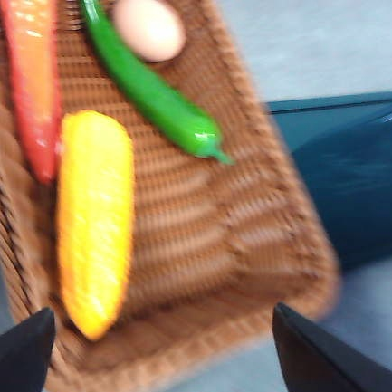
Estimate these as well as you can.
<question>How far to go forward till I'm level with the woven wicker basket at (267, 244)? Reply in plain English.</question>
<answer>That'd be 6.4 inches.</answer>
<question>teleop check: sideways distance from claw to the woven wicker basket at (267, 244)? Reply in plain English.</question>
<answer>I'd say 2.8 inches right.</answer>
